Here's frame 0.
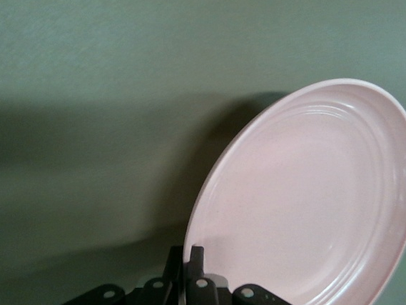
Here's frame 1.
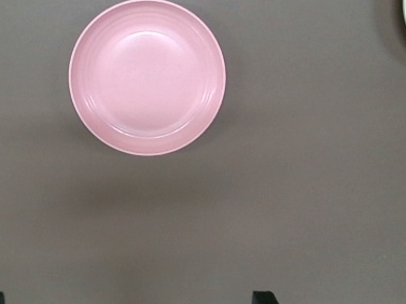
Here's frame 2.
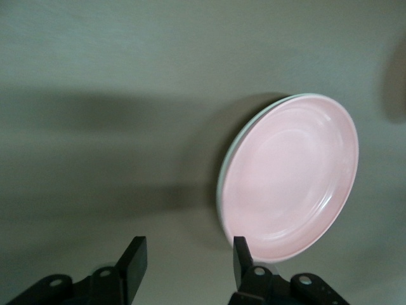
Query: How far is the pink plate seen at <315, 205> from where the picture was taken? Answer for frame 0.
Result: approximately 0.199 m
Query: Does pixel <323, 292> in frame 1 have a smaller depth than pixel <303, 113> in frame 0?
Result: nope
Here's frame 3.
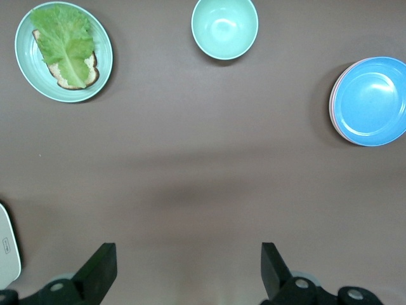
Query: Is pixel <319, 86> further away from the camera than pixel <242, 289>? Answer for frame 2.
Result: yep
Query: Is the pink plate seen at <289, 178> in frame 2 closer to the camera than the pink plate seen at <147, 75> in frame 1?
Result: yep
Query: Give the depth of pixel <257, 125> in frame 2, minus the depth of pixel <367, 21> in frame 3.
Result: -0.307 m
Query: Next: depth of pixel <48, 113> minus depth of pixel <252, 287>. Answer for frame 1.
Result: approximately -0.122 m
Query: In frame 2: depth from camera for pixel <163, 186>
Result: approximately 0.247 m
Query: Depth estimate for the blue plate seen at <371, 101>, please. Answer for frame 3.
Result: approximately 0.570 m
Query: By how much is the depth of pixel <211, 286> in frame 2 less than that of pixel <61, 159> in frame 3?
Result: 0.271 m
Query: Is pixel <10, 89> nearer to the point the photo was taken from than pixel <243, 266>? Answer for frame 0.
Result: yep
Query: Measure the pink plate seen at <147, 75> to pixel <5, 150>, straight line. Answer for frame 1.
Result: approximately 0.219 m
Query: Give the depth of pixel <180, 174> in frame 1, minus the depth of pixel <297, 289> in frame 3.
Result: 0.490 m
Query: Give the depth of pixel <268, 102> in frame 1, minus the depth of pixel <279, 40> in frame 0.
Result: 0.385 m
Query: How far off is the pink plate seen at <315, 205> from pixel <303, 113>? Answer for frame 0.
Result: approximately 0.074 m
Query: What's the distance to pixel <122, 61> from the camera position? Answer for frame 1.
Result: approximately 0.527 m
